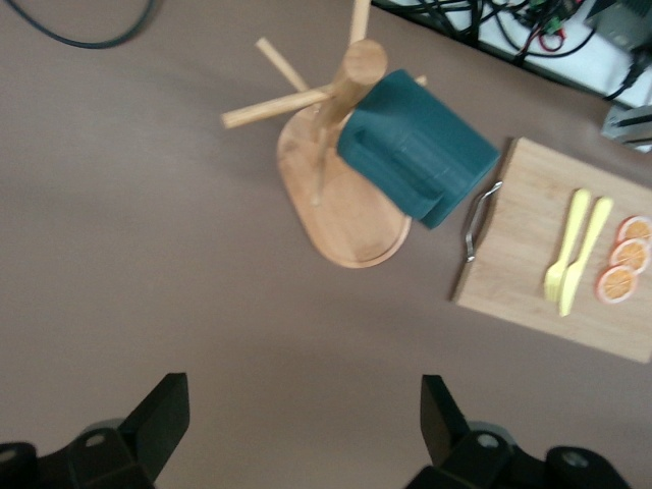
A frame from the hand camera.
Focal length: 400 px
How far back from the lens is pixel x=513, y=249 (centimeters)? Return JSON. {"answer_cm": 54.0}
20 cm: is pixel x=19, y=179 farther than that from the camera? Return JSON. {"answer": true}
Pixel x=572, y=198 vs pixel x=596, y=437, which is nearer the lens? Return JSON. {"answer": "pixel x=572, y=198"}
